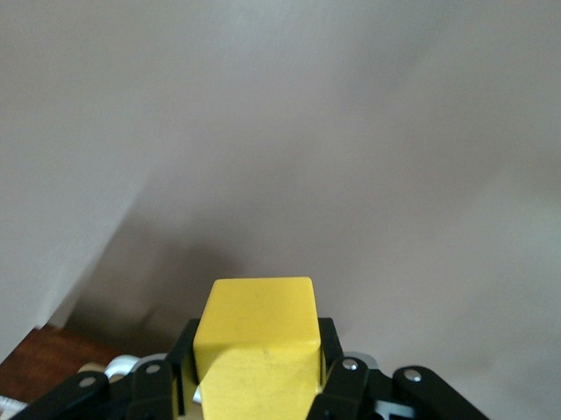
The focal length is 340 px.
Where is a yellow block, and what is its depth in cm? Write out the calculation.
Location: (258, 341)
Edge pixels: (195, 351), (320, 348)
Size in the image = √((320 − 195)² + (351 − 348)²) = 125 px
Real size ≈ 4.6 cm
Distance from the camera = focal length × real size / size in the image = 340 × 4.6 / 125 = 12.5 cm
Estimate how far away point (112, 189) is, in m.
0.389
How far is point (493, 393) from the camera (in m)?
0.576
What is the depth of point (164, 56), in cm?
34.5
